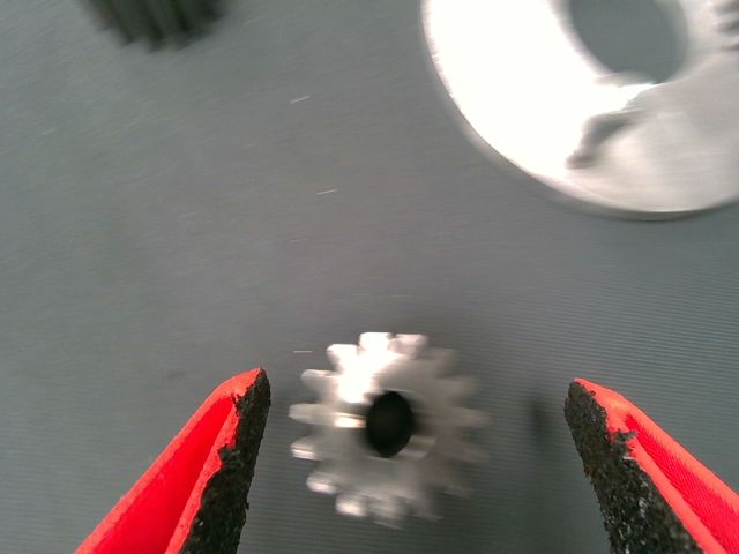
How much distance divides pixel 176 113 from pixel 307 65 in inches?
1.67

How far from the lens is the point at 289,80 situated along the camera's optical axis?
0.138 metres

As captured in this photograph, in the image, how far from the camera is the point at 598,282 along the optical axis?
0.135m

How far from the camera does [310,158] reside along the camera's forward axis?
5.25 inches

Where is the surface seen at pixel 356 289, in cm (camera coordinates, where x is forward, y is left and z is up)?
(12.7, 0.6, -0.2)

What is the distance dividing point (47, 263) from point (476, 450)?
0.120m

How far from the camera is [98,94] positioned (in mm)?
130

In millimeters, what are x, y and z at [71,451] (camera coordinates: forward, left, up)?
(112, 77, -43)

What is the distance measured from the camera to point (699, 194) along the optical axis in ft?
0.449

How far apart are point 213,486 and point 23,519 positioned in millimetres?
77

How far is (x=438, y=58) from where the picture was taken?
0.454 feet

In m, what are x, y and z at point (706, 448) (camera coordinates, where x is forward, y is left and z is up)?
(0.127, -0.094, -0.048)

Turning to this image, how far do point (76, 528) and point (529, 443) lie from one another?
4.61 inches

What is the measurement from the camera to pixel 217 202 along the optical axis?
0.128 m

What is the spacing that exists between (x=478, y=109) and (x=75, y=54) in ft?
0.397

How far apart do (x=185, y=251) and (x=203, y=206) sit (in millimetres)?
14

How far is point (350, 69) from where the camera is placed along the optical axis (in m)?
0.141

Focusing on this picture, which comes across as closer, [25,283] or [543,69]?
[25,283]

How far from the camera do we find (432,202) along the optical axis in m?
0.135
